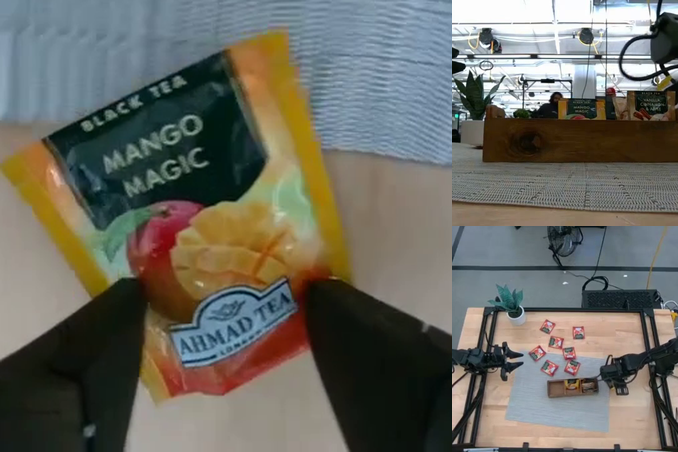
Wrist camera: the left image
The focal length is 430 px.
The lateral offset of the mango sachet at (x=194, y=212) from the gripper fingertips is 0.9 cm left.
